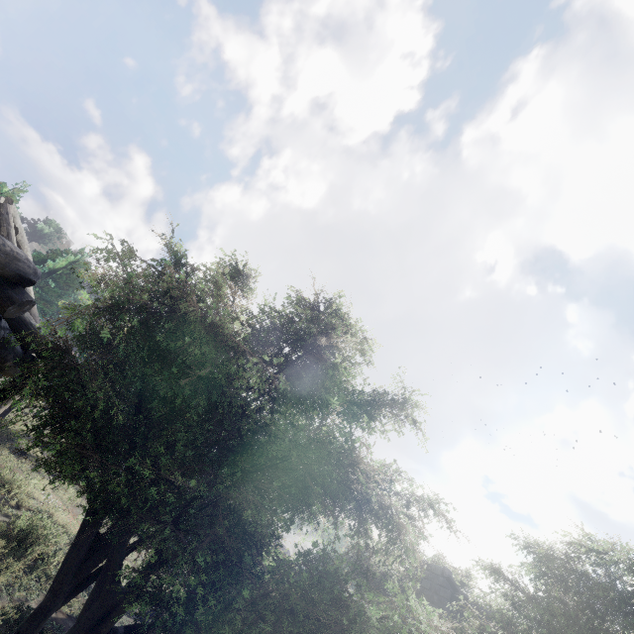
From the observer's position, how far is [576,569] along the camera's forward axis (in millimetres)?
6762

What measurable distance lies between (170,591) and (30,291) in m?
18.3

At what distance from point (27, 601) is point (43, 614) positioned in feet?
18.5

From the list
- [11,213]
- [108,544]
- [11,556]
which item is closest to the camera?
[108,544]

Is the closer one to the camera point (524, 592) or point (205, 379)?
point (205, 379)

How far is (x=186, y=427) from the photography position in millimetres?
4145

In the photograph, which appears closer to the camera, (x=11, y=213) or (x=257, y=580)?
(x=257, y=580)

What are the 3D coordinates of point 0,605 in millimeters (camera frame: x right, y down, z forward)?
(-7192, 6562, 7203)

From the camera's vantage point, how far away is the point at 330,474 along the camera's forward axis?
3990 millimetres

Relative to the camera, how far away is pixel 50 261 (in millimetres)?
27344

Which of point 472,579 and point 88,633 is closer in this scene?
point 88,633

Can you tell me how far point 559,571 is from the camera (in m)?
7.05

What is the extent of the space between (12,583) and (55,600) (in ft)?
19.3

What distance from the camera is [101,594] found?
4.37 m

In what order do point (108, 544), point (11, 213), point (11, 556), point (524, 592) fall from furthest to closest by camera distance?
point (11, 213) → point (11, 556) → point (524, 592) → point (108, 544)

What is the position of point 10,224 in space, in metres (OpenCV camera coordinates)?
(-12.09, -3.65, 12.50)

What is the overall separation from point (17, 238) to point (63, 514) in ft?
40.1

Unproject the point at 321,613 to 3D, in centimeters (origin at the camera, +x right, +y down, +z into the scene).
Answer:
(5, 322, 345)

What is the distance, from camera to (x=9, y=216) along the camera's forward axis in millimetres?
12570

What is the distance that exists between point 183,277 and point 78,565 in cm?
498

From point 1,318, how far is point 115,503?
325 centimetres

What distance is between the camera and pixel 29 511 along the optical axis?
1113cm

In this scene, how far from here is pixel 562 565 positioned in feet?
22.0
